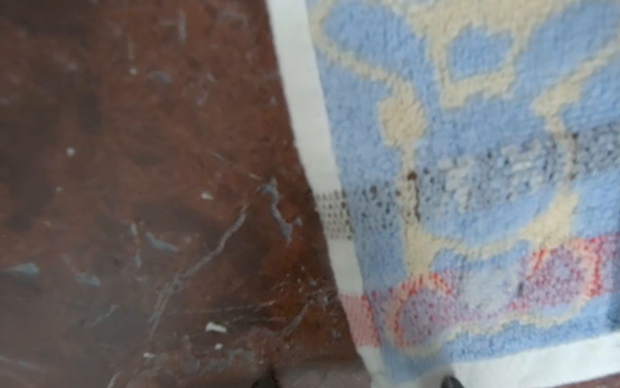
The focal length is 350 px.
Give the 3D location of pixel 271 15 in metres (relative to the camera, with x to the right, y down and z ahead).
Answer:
(-0.007, -0.030, 0.066)

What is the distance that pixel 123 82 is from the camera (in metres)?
0.073

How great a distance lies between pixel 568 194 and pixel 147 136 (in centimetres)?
8.9

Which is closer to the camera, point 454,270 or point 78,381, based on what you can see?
point 454,270

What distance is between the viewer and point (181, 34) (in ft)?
0.227

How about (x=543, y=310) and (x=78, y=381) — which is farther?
(x=78, y=381)

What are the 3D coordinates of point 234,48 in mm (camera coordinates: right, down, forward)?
(-14, -26, 69)

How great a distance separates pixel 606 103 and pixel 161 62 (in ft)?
0.281

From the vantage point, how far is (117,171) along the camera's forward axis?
0.080 metres

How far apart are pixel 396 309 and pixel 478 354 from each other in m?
0.026

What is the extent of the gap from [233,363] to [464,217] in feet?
0.229

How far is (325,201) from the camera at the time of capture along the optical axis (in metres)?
0.077

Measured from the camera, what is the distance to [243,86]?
0.234 ft

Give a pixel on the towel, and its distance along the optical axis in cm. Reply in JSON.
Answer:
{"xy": [480, 133], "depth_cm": 6.6}

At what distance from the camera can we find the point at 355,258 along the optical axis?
0.265 ft

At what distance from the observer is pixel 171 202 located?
0.081 meters

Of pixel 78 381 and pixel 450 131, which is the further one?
pixel 78 381

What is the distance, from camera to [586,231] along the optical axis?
71mm
